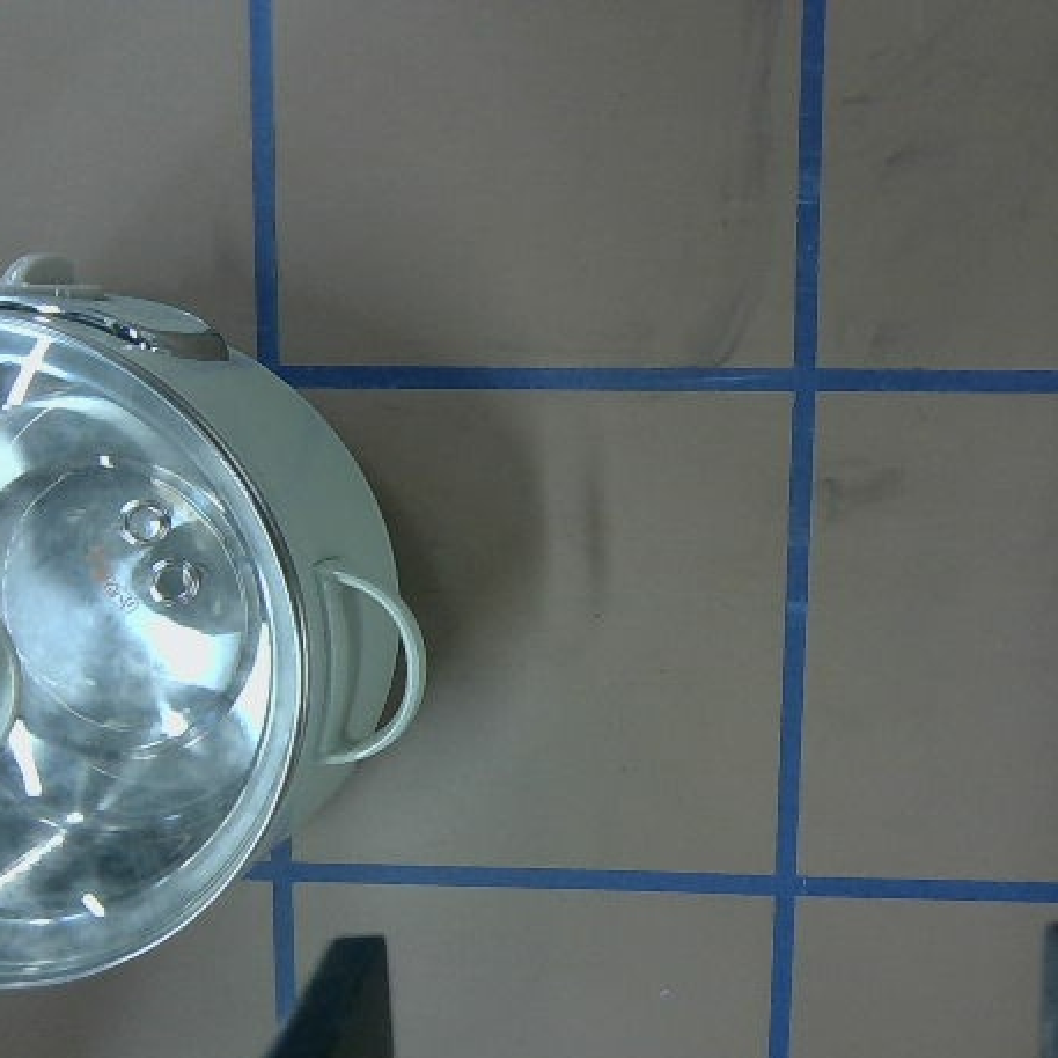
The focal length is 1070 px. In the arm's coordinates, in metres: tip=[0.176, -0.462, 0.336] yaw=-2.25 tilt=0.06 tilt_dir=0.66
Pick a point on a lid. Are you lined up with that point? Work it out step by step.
Lid: at (96, 660)
Going straight down, the gripper lands at: (696, 622)
Offset right in the picture ≈ -0.252 m
Offset up in the picture ≈ -0.005 m
Picture right, in the arm's axes = (cos(yaw), sin(yaw)) = (cos(-2.25), sin(-2.25)) = (-0.628, -0.778)
Picture up, in the arm's axes = (-sin(yaw), cos(yaw)) = (0.778, -0.628)
Move = offset right × picture right + offset up × picture up = -0.252 × (-0.628, -0.778) + (-0.005) × (0.778, -0.628) = (0.154, 0.199) m
Goal = tip + move = (0.176, -0.462) + (0.154, 0.199) = (0.330, -0.263) m
Length of the move = √(0.154² + 0.199²) = 0.252 m
Lined up (within 0.02 m)? 0.252 ≥ 0.02, so no
